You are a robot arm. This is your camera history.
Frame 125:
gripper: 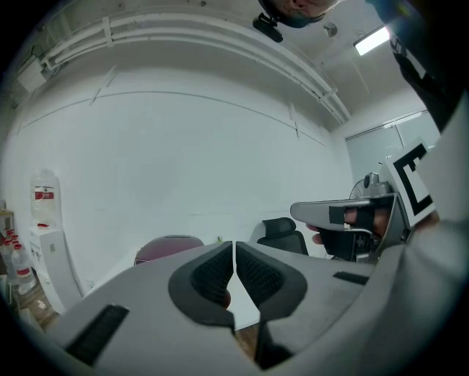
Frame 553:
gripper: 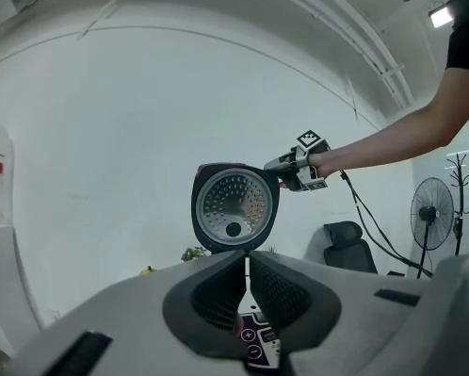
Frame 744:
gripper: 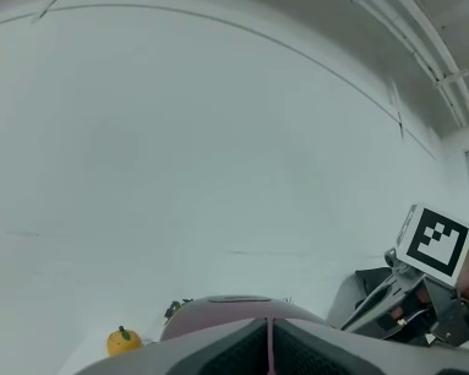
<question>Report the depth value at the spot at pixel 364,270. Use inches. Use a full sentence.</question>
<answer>Measured from the camera, the spot at pixel 364,270 is 27.2 in away.</answer>
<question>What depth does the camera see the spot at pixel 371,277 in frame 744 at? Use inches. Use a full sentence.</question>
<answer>The distance from the camera to the spot at pixel 371,277 in frame 744 is 25.0 in.</answer>
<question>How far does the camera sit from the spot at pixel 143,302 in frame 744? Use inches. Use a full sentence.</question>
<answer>Judging by eye, the spot at pixel 143,302 in frame 744 is 19.3 in from the camera.</answer>
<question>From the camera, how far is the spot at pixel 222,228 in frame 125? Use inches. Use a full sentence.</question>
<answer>The range from the camera to the spot at pixel 222,228 in frame 125 is 33.3 in.</answer>
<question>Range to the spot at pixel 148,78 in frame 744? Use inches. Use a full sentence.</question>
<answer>Measured from the camera, the spot at pixel 148,78 in frame 744 is 26.9 in away.</answer>
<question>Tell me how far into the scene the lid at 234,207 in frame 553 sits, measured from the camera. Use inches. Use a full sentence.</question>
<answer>The lid at 234,207 in frame 553 is at a depth of 17.0 in.</answer>
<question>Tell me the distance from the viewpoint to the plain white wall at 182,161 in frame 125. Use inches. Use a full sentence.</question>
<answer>The plain white wall at 182,161 in frame 125 appears at a camera distance of 31.4 in.</answer>
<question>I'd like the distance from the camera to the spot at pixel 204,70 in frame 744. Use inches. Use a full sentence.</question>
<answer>The spot at pixel 204,70 in frame 744 sits 29.9 in from the camera.</answer>
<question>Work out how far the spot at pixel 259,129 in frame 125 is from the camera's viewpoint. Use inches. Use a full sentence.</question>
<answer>From the lens, the spot at pixel 259,129 in frame 125 is about 43.8 in away.</answer>
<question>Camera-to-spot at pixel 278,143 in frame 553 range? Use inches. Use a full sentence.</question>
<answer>The spot at pixel 278,143 in frame 553 has a depth from the camera of 30.2 in.</answer>
